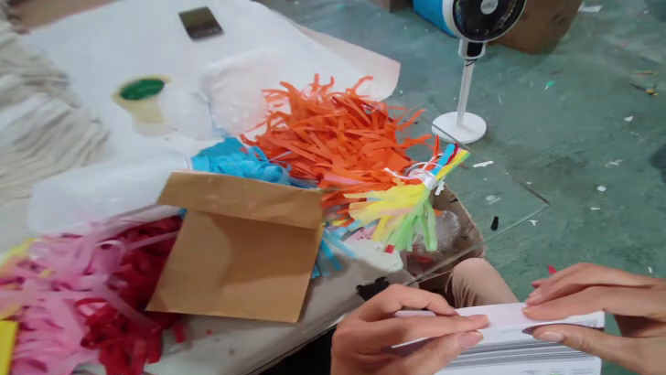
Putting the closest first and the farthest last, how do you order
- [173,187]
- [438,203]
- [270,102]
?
1. [173,187]
2. [270,102]
3. [438,203]

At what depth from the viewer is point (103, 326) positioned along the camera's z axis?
367mm

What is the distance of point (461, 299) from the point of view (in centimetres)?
54.4

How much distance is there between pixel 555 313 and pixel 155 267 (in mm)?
437

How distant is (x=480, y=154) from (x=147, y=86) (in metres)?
1.373

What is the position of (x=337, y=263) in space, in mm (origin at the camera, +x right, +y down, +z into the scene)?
(5, 130, 365)

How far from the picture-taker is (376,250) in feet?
1.203

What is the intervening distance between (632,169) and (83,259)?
1.966 meters

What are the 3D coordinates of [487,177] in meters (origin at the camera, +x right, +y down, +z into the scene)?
(0.746, -0.077, 1.319)

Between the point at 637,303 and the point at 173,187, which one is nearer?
the point at 637,303

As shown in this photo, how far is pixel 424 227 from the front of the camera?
359 millimetres

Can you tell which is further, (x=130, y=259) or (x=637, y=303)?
(x=130, y=259)

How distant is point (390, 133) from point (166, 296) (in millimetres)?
427

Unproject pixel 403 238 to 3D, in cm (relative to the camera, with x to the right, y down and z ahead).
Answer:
(8.9, 8.3, 34.6)

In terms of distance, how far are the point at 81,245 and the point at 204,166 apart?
0.679 ft

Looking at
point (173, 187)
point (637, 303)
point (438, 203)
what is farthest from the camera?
point (438, 203)

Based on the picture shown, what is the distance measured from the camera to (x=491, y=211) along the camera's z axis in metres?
1.187

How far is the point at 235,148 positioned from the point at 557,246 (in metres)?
1.262

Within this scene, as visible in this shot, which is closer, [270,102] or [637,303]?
[637,303]

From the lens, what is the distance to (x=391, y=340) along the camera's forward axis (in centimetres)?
15.8

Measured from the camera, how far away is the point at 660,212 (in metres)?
1.038

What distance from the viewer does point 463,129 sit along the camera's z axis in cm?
153.1

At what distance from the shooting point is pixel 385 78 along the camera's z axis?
0.597 m
